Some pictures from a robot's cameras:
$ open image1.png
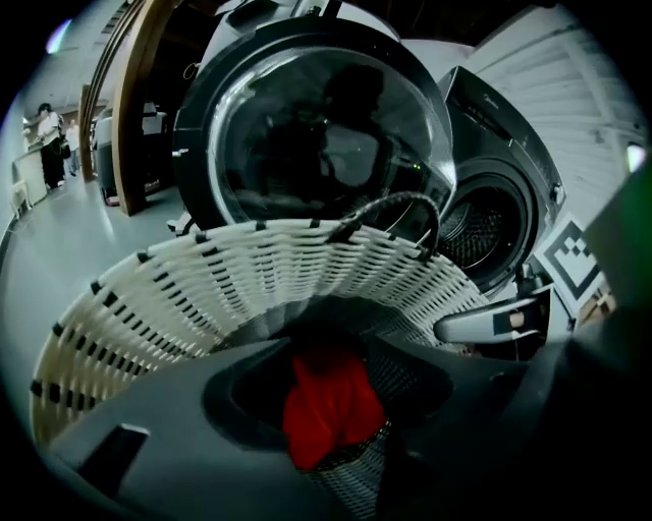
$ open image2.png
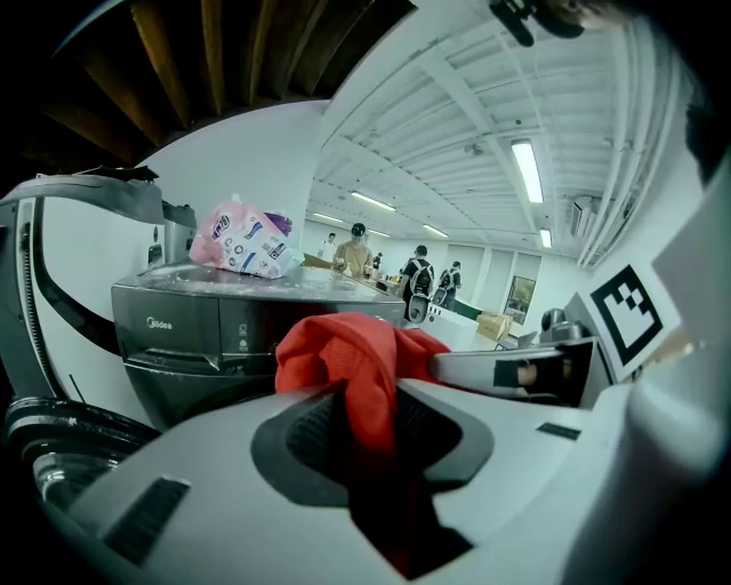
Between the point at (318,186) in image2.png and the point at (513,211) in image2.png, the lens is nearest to the point at (513,211) in image2.png.
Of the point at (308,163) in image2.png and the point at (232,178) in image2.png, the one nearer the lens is the point at (232,178) in image2.png.
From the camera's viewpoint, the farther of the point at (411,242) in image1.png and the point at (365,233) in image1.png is the point at (411,242) in image1.png.
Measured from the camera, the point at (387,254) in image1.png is 6.6 inches away.
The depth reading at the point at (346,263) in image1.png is 6.6 inches.
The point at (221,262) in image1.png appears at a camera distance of 3.7 inches.
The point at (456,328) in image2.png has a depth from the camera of 96.5 inches.
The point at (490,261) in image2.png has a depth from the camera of 173.6 inches.
